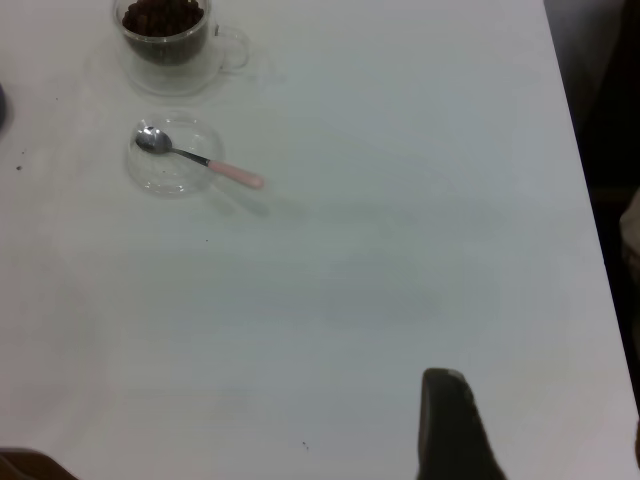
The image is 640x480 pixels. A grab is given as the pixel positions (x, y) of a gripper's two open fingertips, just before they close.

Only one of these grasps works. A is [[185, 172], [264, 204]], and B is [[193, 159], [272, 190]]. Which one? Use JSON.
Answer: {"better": "B", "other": "slips"}

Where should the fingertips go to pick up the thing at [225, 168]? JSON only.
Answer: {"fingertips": [[223, 190], [239, 164]]}

